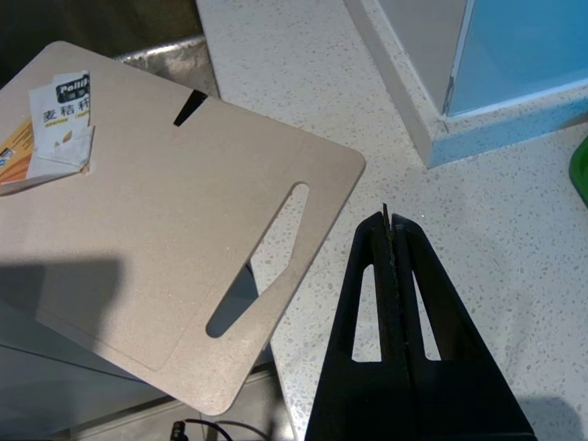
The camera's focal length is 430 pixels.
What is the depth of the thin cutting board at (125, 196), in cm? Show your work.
Physical size ≈ 24.8 cm
Opposite edges: (52, 328), (186, 88)
Size in the image = √((186 − 52)² + (328 − 88)²) = 275 px
Distance = focal length × physical size / size in the image = 430 × 24.8 / 275 = 38.8 cm
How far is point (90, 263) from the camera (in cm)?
35.2
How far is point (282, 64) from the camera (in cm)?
43.9
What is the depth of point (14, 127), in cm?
41.4
